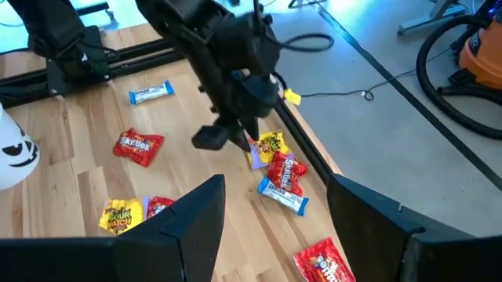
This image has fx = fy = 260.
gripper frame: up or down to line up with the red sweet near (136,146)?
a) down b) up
a) down
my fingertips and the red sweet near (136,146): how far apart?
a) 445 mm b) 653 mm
a) 445 mm
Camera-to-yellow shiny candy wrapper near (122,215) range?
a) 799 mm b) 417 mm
b) 417 mm
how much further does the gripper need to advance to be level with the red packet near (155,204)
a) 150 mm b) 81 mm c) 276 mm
c) 276 mm
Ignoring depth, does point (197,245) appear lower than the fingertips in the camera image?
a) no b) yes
b) yes
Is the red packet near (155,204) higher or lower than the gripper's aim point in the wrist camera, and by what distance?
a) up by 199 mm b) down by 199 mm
b) down by 199 mm
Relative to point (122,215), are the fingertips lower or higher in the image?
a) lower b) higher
b) higher
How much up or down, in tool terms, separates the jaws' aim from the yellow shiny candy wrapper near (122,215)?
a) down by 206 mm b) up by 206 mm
a) down by 206 mm
